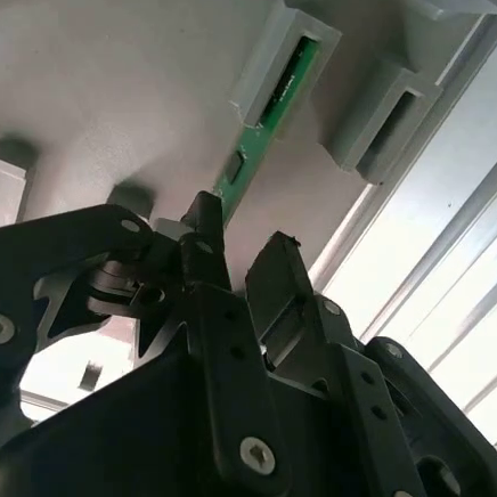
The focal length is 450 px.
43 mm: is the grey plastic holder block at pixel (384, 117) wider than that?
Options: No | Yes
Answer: No
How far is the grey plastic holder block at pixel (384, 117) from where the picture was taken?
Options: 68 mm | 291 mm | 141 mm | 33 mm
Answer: 141 mm
